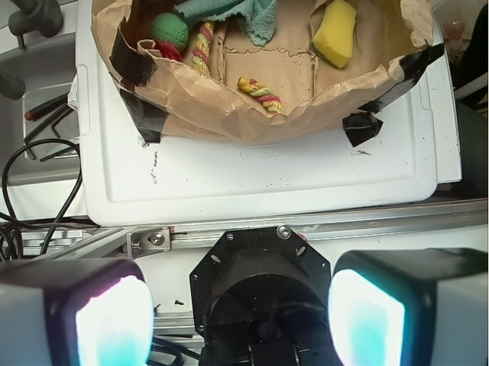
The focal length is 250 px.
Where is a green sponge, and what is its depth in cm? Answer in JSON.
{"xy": [335, 32], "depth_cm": 25.9}
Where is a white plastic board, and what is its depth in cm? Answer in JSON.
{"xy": [259, 175], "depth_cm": 29.4}
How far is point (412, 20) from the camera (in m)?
0.169
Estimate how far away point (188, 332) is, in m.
0.314
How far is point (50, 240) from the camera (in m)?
0.305
